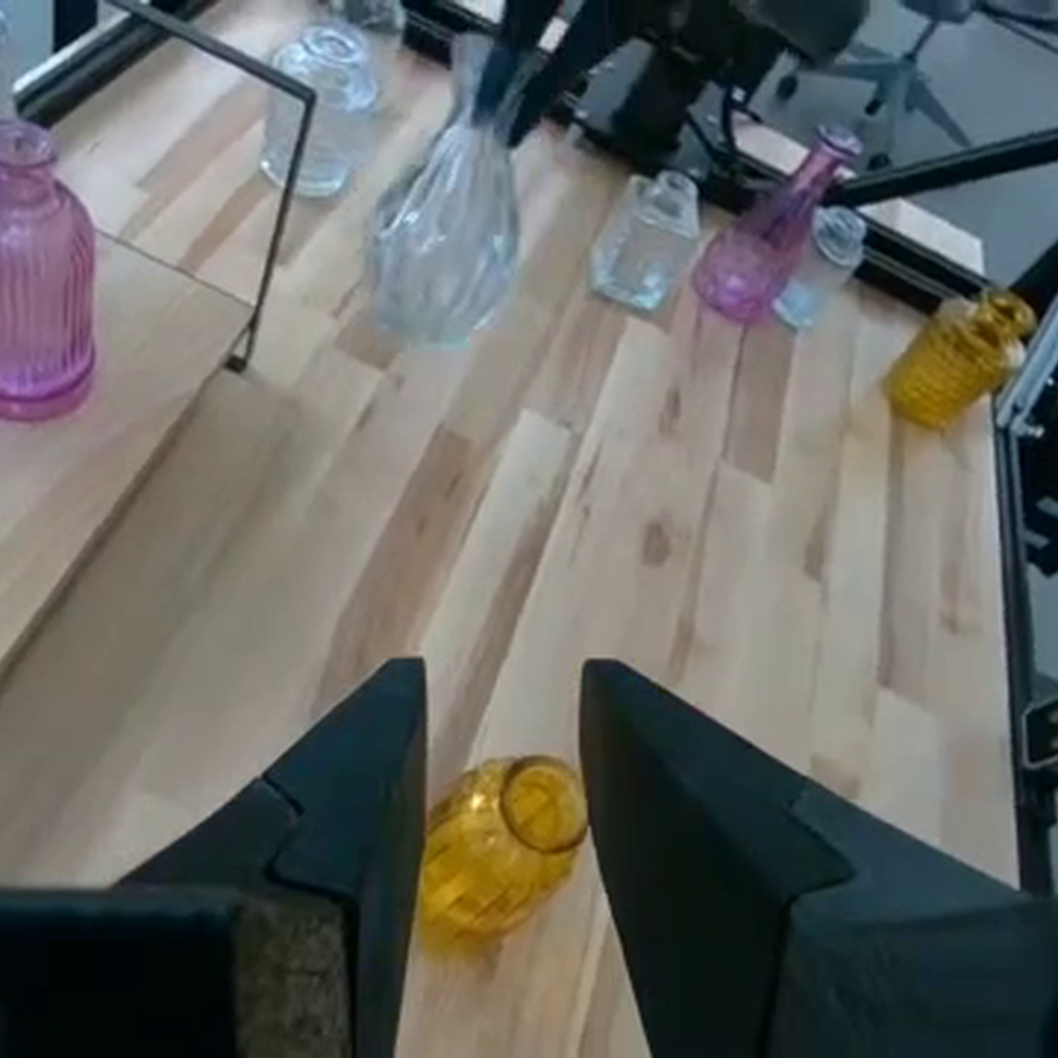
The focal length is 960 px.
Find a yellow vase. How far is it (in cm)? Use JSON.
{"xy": [504, 839], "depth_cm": 33.9}
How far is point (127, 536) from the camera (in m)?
0.48
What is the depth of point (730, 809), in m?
0.07
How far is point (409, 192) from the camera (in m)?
0.36
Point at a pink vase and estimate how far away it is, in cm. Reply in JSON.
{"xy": [22, 236], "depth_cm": 37.7}
